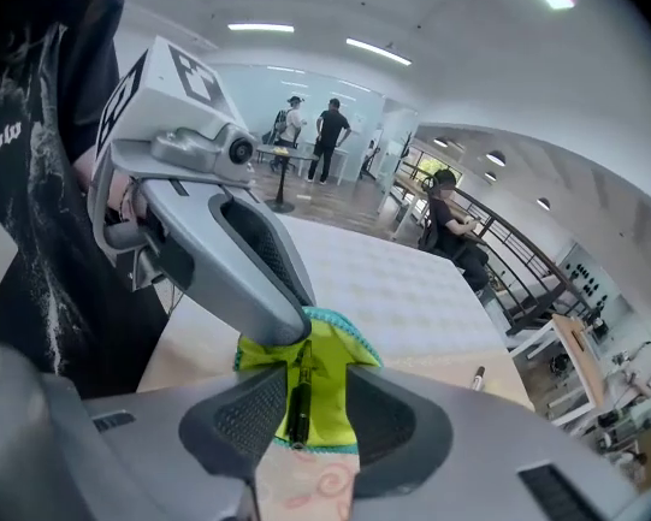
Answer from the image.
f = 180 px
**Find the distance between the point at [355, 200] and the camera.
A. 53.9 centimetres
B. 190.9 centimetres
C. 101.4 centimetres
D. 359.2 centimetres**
D. 359.2 centimetres

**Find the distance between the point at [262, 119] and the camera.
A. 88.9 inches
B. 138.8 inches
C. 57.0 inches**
B. 138.8 inches

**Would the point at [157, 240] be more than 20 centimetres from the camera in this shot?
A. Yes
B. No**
B. No

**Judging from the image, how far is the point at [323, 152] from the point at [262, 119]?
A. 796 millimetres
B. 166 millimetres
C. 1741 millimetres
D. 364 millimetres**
C. 1741 millimetres

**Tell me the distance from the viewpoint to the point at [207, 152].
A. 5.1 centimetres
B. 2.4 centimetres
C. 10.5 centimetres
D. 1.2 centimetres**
C. 10.5 centimetres

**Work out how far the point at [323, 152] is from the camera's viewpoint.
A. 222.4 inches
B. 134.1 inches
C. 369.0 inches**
B. 134.1 inches

